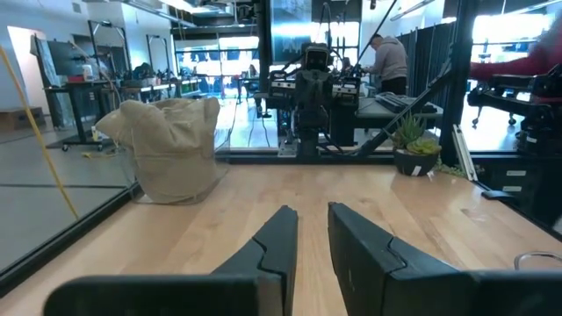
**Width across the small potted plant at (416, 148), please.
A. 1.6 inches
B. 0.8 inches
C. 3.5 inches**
C.

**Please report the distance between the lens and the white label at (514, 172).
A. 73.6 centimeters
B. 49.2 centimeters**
A.

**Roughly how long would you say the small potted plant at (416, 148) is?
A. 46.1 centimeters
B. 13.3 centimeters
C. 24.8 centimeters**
B.

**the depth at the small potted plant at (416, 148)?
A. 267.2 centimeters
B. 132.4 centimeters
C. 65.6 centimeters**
C.

